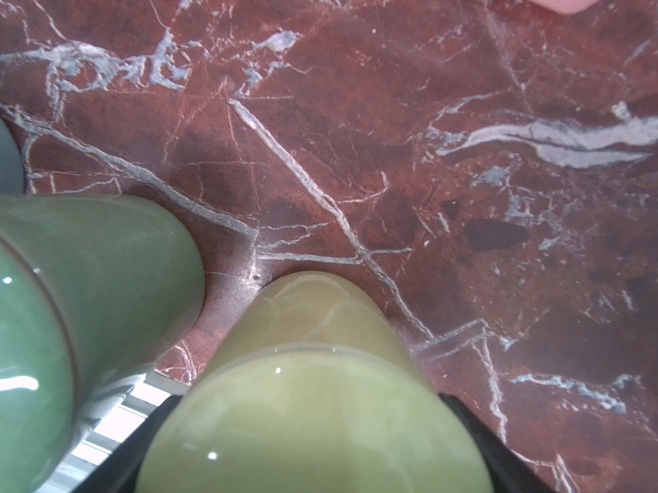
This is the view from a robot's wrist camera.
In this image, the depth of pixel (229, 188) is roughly 14.0 cm.
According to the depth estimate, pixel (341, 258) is 14.6 cm from the camera.
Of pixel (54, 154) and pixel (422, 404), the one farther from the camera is pixel (54, 154).
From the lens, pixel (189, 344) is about 15.4 cm away.
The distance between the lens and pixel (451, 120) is 13.6 cm.
